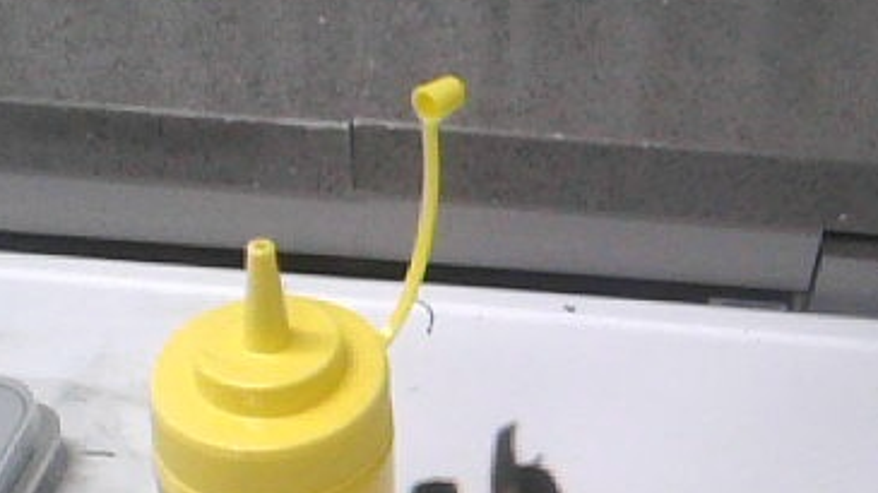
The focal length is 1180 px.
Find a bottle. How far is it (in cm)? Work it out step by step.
Pixel: (270, 390)
Edges: (153, 394), (393, 434)
Span in the image = sqrt((393 - 153)**2 + (434 - 394)**2) = 243 px
True span ~ 6.0 cm
Distance = focal length * true span / span in the image = 1180 * 6.0 / 243 = 29.1 cm
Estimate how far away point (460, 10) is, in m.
0.639
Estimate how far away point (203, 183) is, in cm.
56.1
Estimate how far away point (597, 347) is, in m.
0.555
